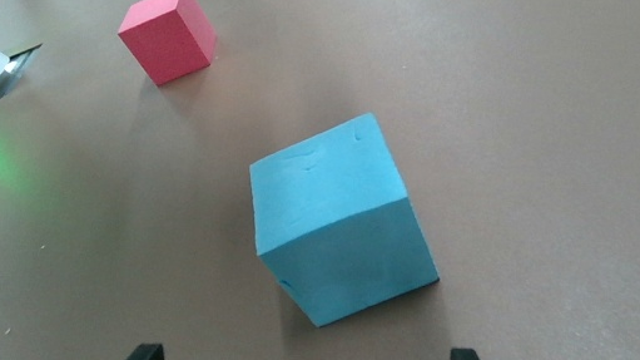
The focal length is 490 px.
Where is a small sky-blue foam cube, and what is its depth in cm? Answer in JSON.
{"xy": [338, 236], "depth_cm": 19.1}
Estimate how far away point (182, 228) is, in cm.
31.2
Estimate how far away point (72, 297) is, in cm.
30.3
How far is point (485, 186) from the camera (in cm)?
25.1
